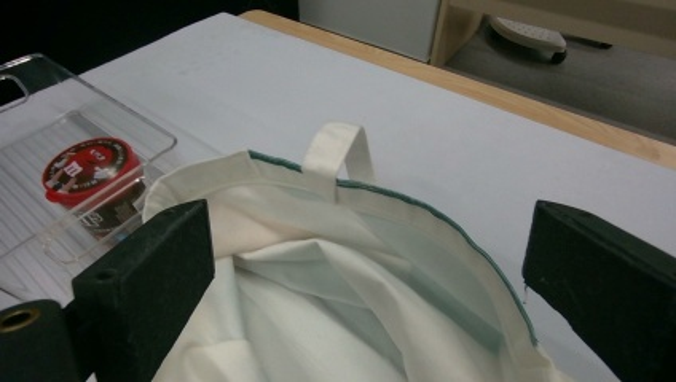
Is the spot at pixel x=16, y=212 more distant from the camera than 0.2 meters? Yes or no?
Yes

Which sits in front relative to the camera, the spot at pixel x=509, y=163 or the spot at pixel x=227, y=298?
spot at pixel x=227, y=298

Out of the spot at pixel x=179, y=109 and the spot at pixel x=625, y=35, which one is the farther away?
spot at pixel x=625, y=35

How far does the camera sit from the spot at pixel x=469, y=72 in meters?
1.597

